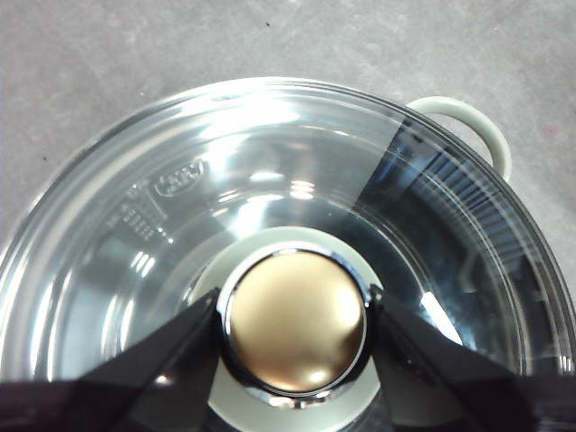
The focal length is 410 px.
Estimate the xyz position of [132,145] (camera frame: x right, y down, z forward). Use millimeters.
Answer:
(-74, -34, 198)

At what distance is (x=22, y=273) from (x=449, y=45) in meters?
0.398

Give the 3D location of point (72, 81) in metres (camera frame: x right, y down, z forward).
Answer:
(-0.189, -0.119, 0.367)

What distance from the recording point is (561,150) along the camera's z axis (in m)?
0.368

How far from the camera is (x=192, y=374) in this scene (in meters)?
0.115

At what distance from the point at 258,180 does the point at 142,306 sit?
91 mm

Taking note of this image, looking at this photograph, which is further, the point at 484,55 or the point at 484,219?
the point at 484,55

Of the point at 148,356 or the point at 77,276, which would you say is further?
the point at 77,276

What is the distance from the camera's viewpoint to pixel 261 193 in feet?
0.762

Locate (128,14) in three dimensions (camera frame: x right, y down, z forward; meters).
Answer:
(-0.151, -0.191, 0.394)

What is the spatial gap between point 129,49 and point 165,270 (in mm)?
252

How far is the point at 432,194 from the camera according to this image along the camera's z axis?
21.3cm

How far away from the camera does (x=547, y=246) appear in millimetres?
187

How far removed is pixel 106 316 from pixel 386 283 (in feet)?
0.516

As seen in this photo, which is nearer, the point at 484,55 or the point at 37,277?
the point at 37,277

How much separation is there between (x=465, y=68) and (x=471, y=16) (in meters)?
0.065

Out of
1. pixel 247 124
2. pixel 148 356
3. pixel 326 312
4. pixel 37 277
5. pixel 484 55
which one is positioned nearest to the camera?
pixel 148 356

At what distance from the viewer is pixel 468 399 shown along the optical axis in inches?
3.41

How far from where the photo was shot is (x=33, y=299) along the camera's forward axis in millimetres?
180

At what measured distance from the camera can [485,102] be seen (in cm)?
38.1

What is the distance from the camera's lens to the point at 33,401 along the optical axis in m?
0.062

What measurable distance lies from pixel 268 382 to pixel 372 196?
0.141 m

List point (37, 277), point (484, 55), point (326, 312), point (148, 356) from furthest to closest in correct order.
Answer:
point (484, 55) → point (37, 277) → point (326, 312) → point (148, 356)
